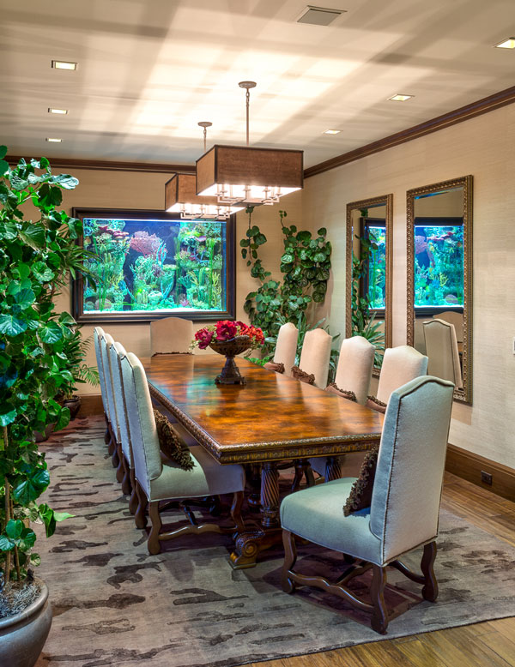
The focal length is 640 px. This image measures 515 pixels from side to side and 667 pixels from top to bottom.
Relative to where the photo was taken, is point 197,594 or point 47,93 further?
point 47,93

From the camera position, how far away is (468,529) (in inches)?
151

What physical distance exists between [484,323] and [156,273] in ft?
13.0

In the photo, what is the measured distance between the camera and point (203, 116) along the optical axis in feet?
16.7

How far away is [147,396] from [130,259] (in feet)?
14.1

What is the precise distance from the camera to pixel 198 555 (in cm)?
343

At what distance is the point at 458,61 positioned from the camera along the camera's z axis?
12.2 feet

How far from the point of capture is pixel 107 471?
5.03 meters

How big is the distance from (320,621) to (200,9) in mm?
2812

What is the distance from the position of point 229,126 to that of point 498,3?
114 inches

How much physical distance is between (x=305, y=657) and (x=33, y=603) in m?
1.05

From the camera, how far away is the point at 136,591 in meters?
3.02

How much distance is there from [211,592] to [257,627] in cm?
38

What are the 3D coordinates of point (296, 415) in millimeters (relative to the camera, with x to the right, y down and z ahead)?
(208, 437, 3426)

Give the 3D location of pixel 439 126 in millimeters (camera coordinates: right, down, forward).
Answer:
(1435, -1639, 5086)

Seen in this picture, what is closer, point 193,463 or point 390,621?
point 390,621

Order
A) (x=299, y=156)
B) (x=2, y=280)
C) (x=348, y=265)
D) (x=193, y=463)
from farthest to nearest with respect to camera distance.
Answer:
1. (x=348, y=265)
2. (x=299, y=156)
3. (x=193, y=463)
4. (x=2, y=280)

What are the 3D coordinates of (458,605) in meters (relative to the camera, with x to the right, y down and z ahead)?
(0.90, 1.22, 2.88)

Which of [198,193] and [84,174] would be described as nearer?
[198,193]

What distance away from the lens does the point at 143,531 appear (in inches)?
149

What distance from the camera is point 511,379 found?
14.4 ft

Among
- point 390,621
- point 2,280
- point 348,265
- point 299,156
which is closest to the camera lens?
point 2,280

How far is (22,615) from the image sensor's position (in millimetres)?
2137
